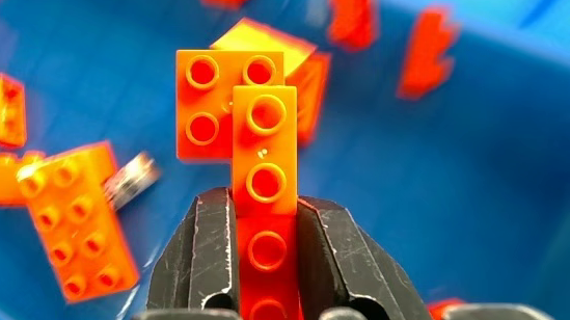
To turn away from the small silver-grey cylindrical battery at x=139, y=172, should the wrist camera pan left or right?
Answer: right
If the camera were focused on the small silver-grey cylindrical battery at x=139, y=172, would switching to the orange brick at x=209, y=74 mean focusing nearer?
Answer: yes
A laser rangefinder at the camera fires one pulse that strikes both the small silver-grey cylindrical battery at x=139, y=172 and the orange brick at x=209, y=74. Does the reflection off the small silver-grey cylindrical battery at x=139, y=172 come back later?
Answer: yes
